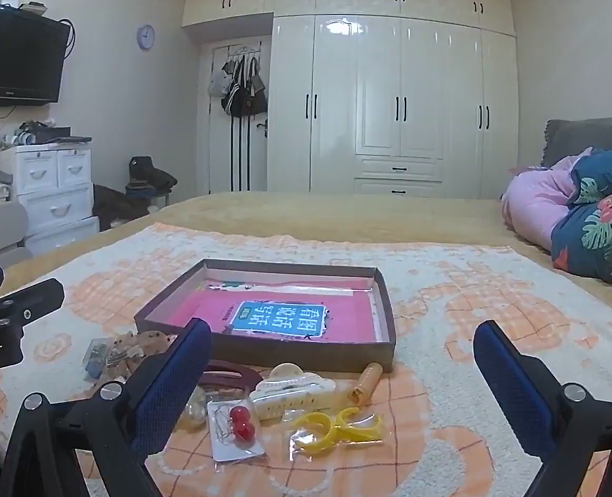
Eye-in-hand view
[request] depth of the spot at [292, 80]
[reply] 2641 mm
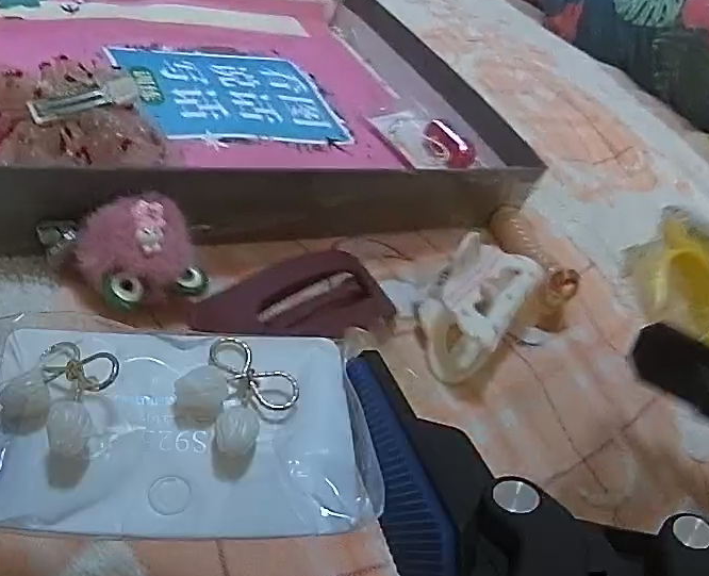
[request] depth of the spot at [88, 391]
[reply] 97 mm
